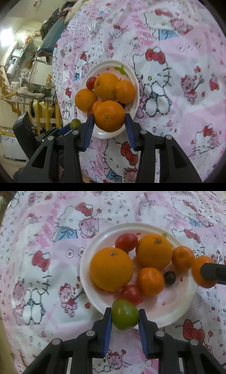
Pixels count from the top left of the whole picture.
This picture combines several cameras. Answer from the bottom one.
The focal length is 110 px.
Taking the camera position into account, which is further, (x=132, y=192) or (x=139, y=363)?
(x=132, y=192)

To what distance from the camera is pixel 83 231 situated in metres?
0.21

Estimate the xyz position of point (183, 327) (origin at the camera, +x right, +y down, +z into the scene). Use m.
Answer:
(0.117, 0.076, 0.156)

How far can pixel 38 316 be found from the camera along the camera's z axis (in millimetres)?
152

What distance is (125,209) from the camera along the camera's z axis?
21.9 centimetres

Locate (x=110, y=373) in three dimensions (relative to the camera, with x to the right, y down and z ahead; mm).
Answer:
(-9, 142, 136)

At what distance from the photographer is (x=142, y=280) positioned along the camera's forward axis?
0.15 meters

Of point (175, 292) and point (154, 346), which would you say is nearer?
point (154, 346)

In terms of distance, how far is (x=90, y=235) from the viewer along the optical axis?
206 millimetres

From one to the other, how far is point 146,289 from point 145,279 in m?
0.01

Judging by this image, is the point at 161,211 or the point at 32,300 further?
the point at 161,211

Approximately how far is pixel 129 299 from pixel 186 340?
124 mm

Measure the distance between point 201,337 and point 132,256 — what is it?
199 mm

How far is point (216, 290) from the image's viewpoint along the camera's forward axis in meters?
0.16

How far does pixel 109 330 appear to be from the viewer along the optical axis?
9.5 cm

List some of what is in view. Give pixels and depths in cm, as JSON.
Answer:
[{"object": "dark grape", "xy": [170, 278], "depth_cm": 17.6}, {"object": "tablecloth", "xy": [49, 257], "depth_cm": 18.2}, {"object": "plate", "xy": [176, 312], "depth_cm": 14.5}, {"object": "green lime", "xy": [125, 314], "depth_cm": 10.3}, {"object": "cherry tomatoes", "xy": [126, 242], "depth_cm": 16.9}]

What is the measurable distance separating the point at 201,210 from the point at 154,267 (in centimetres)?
31.2

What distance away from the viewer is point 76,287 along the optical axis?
17.0cm
